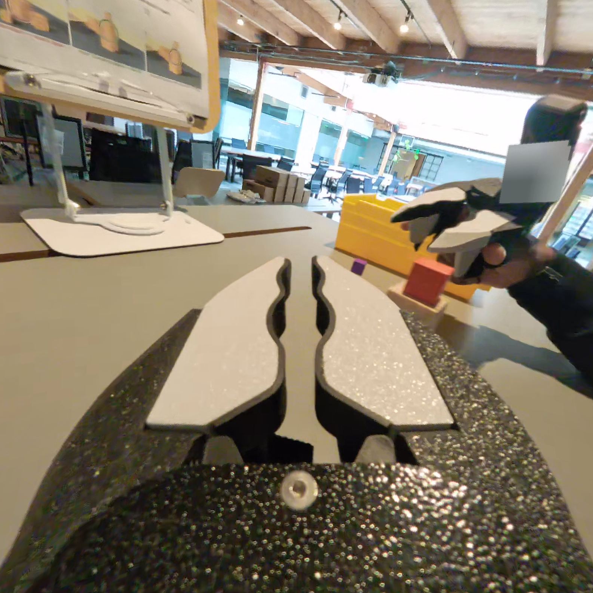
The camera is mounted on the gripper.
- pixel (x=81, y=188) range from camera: 1.86 m.
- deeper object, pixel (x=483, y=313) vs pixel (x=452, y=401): Pixel (x=483, y=313).
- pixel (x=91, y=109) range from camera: 0.37 m.
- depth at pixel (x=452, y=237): 0.26 m.
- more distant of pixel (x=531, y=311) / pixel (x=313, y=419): Pixel (x=531, y=311).
